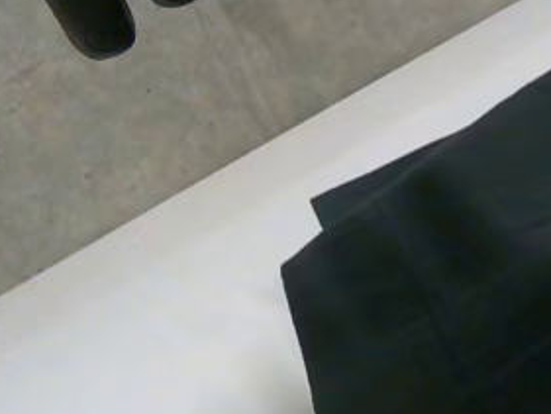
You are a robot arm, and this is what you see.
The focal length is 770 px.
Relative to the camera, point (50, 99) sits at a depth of 64.7 centimetres.
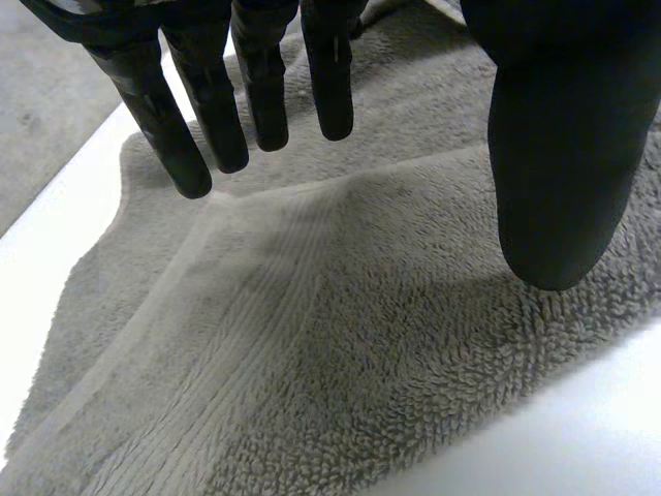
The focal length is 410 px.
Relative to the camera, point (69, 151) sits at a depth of 64.3 centimetres.
